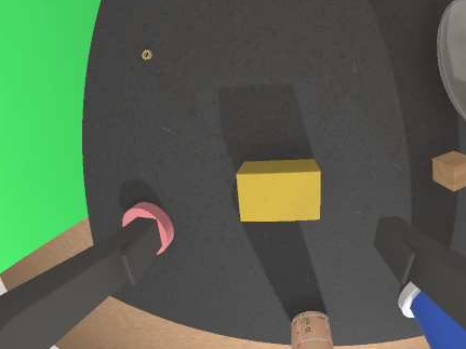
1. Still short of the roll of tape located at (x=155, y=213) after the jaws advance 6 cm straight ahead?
yes
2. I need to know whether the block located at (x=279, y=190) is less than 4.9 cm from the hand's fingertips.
no
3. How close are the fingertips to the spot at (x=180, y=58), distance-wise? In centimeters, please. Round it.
about 20 cm
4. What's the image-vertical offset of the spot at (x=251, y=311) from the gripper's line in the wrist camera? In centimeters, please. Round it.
down: 21 cm
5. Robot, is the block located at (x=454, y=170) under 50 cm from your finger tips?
yes
